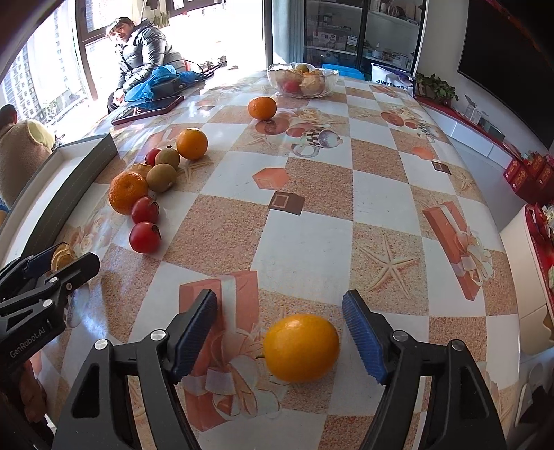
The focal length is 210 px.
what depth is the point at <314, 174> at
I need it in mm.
184 mm
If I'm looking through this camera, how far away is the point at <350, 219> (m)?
0.155 m
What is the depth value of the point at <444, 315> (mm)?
109 mm
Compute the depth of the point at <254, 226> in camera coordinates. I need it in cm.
15.1 cm
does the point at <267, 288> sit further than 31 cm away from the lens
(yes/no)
no
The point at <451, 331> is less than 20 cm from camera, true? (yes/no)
yes
